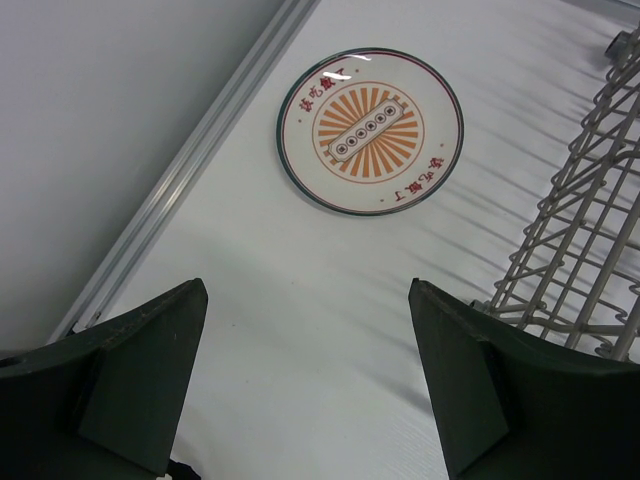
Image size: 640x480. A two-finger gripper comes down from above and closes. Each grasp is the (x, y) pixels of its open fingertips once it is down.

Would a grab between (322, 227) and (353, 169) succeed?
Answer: Yes

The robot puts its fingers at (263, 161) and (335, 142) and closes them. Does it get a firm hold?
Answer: Yes

